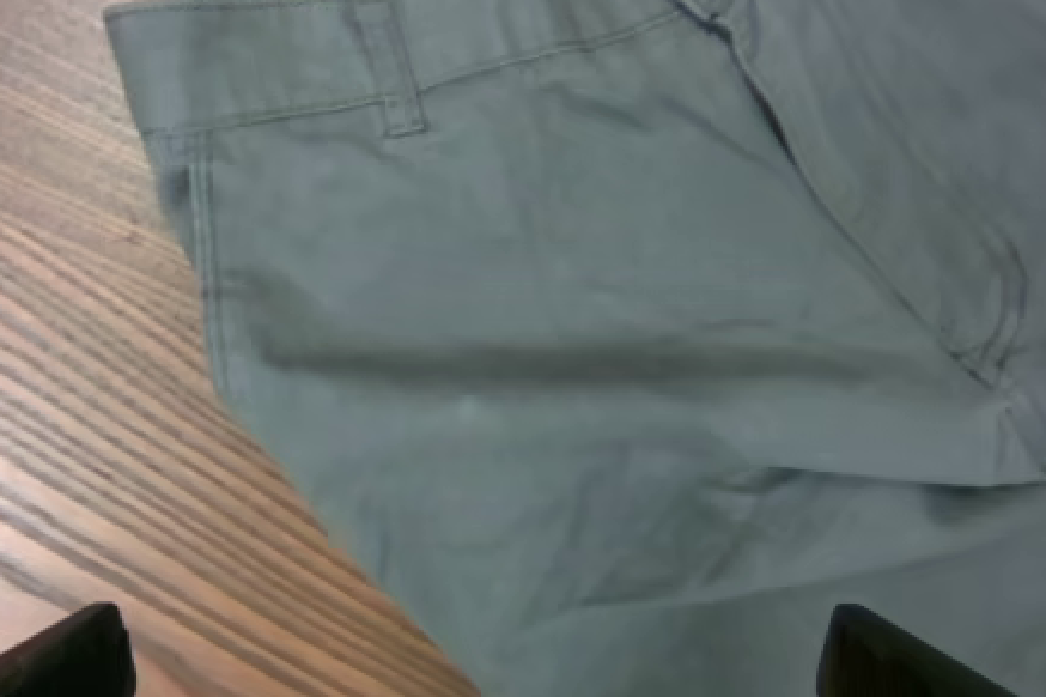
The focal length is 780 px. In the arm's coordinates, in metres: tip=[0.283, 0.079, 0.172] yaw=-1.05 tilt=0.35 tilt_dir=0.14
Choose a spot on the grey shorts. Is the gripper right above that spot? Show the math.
Grey shorts: at (716, 257)
Where the gripper would land: (413, 400)
Offset right in the picture: about 0.114 m
Offset up in the picture: about 0.049 m
Picture right, in the arm's axes = (cos(yaw), sin(yaw)) = (cos(-1.05), sin(-1.05)) = (0.498, -0.867)
Picture up, in the arm's axes = (-sin(yaw), cos(yaw)) = (0.867, 0.498)
Move = offset right * picture right + offset up * picture up = 0.114 * (0.498, -0.867) + 0.049 * (0.867, 0.498) = (0.099, -0.074) m
Goal = tip + move = (0.283, 0.079) + (0.099, -0.074) = (0.382, 0.005) m
Length of the move = sqrt(0.099^2 + (-0.074)^2) = 0.124 m
Lined up (within 0.02 m)? 0.124 >= 0.02, so no
